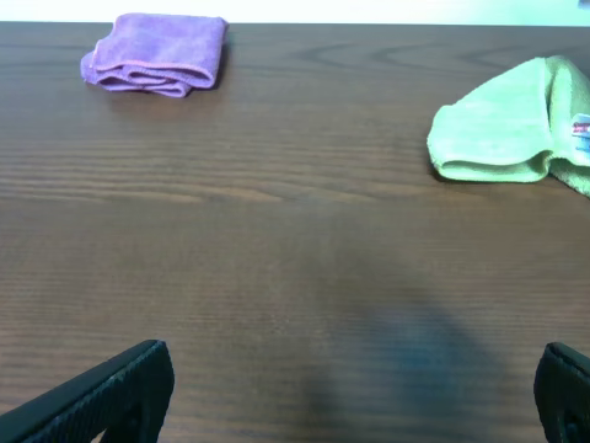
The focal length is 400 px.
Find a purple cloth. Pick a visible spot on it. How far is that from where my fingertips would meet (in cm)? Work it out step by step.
Where the fingertips would meet: at (347, 363), depth ≈ 9.5 cm
Purple cloth: at (157, 53), depth ≈ 40.7 cm
Forward = object depth − fingertip depth = 40.7 − 9.5 = 31.2 cm
Right of the fingertips ≈ -19.8 cm
Down from the fingertips ≈ -20.7 cm
Straight-line distance = √(forward² + right² + down²) = √(31.2² + (-19.8)² + (-20.7)²) = 42.4 cm
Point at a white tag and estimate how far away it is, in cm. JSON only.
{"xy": [584, 122], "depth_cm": 31.8}
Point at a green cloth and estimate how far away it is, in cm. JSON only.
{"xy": [499, 140], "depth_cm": 31.1}
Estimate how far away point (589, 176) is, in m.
0.321
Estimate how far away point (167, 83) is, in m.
0.404
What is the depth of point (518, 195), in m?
0.321
